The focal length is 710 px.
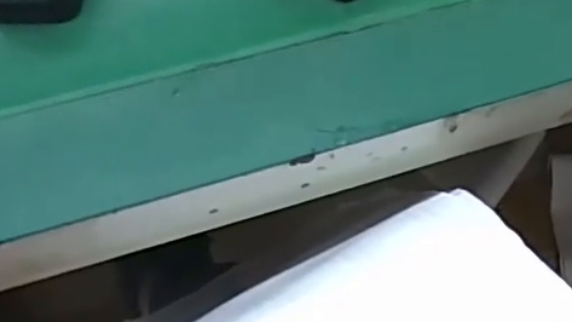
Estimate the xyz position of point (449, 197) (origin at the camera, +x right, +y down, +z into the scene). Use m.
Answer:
(0.077, 0.017, 0.335)

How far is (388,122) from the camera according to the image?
0.969 feet

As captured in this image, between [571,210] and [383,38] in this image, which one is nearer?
[383,38]

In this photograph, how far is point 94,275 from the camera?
2.703 feet

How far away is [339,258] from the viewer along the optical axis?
0.327 m

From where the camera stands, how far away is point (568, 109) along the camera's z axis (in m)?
0.330

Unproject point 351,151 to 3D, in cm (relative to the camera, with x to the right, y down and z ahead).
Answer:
(2.8, -0.4, 30.6)

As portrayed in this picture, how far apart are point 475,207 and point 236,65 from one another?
0.411ft

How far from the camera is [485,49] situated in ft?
1.013

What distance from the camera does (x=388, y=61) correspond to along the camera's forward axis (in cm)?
31.0

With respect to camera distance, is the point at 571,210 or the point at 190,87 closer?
the point at 190,87

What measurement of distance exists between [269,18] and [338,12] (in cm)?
3.2

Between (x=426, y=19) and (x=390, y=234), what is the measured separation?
100mm

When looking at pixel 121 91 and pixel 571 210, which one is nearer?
pixel 121 91

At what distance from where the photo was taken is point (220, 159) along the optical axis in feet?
0.952

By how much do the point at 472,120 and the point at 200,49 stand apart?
124mm

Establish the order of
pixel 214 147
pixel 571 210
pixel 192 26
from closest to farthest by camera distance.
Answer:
1. pixel 214 147
2. pixel 192 26
3. pixel 571 210

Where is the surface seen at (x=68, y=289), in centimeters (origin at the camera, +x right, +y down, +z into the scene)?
(-23.0, 13.5, 78.7)

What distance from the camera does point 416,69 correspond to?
30.6 centimetres

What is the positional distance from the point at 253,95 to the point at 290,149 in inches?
1.22

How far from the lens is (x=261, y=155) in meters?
0.291

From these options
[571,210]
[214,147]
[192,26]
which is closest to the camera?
[214,147]

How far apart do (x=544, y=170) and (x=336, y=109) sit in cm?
83.1
